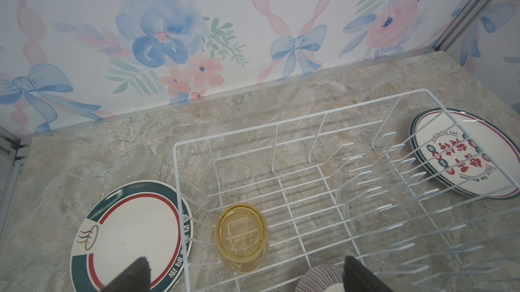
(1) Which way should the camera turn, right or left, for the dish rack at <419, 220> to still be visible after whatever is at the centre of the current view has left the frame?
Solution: right
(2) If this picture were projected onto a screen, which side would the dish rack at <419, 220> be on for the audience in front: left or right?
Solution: right
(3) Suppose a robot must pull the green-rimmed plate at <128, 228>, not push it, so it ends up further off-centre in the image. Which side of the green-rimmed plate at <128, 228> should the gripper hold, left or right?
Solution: left
